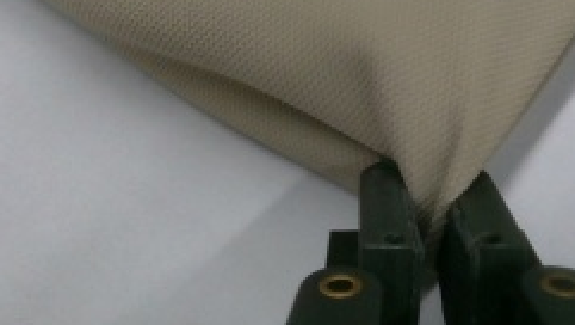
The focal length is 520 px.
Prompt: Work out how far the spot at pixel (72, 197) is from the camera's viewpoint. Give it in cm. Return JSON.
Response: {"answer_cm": 11.9}

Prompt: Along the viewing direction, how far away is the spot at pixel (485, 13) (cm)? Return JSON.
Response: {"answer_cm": 9.9}

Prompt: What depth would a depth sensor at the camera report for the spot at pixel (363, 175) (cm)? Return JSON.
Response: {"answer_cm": 9.3}

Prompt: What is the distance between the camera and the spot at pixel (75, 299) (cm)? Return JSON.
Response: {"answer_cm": 11.0}

